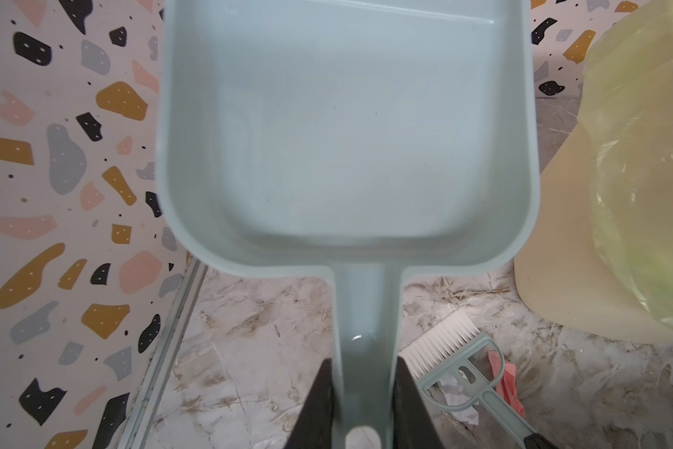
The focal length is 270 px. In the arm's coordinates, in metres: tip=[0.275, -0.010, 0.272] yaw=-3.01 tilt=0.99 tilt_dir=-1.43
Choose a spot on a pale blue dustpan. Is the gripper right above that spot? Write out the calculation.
Pale blue dustpan: pixel (346, 130)
Going straight down, the gripper lands at: (357, 379)
Offset right in the picture: about -0.003 m
Offset up in the picture: about 0.081 m
Picture right, in the arm's axes = (cos(yaw), sin(yaw)) = (cos(-3.01), sin(-3.01)) = (-0.991, -0.131)
Picture up, in the arm's axes = (-sin(yaw), cos(yaw)) = (0.131, -0.991)
Move = offset right * picture right + offset up * picture up = -0.003 * (-0.991, -0.131) + 0.081 * (0.131, -0.991) = (0.014, -0.080) m
New position = tip + move = (0.275, -0.010) + (0.014, -0.080) = (0.289, -0.090) m
Distance to move = sqrt(0.014^2 + (-0.080)^2) = 0.081 m
Lined up (within 0.02 m)? 0.081 >= 0.02, so no
